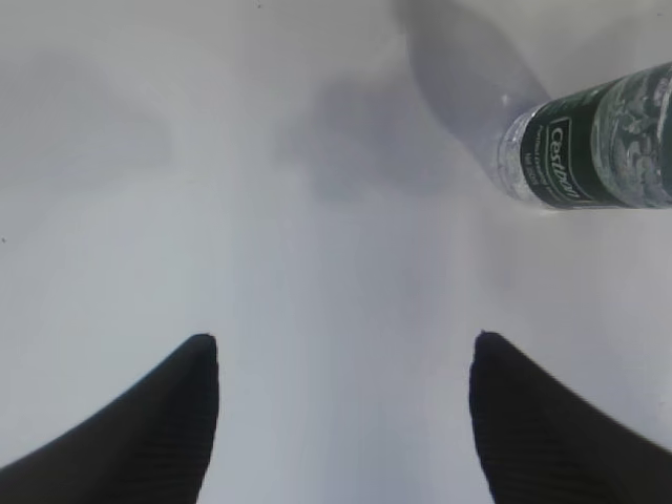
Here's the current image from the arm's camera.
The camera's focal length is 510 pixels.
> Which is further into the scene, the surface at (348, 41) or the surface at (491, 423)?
The surface at (348, 41).
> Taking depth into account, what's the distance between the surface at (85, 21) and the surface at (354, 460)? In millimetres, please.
Around 263 millimeters.
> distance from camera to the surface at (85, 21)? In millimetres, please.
Around 249 millimeters.
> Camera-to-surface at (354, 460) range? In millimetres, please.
Around 285 millimeters.
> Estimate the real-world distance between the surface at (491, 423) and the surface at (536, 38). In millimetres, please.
Around 263 millimeters.
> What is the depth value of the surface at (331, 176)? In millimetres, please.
Around 278 millimeters.
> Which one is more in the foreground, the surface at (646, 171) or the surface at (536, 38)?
The surface at (646, 171).
